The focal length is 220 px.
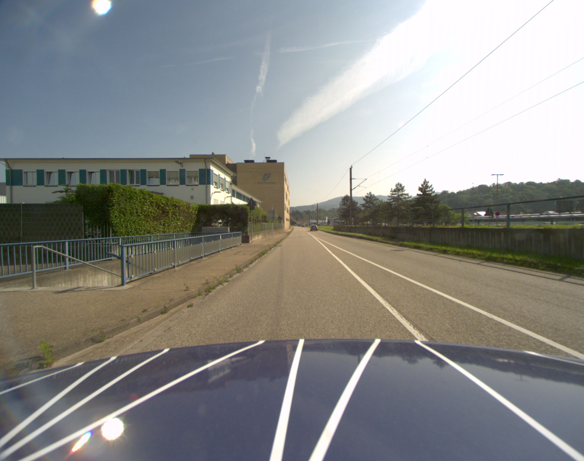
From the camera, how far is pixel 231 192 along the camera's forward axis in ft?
99.4

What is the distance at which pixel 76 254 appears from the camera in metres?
10.1

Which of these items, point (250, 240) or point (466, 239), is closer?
point (466, 239)

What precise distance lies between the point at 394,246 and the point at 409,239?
5.28 ft

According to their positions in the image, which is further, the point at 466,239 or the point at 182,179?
the point at 182,179

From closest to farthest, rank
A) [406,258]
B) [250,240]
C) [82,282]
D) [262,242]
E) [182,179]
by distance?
[82,282] → [406,258] → [250,240] → [262,242] → [182,179]

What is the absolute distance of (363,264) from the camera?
29.1 feet

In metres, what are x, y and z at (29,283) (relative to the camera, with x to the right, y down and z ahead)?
(-7.35, 1.50, 6.72)

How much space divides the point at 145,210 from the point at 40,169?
22.2 m

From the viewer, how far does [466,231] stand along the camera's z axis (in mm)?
10444

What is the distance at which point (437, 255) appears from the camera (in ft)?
34.3

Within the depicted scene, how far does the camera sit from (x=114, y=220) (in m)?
10.3

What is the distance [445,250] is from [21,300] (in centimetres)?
1431

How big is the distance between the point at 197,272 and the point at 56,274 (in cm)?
464

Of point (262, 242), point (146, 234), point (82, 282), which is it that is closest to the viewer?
point (82, 282)

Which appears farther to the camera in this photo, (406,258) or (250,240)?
(250,240)

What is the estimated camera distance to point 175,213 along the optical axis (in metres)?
15.0

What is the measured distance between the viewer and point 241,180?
201ft

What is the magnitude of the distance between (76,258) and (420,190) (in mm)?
50953

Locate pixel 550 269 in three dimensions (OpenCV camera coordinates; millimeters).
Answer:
(7514, 1130, 6187)

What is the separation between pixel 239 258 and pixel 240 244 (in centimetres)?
544

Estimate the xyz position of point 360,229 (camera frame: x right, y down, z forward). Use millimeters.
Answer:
(8533, -100, 27239)

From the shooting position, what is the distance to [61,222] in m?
10.1
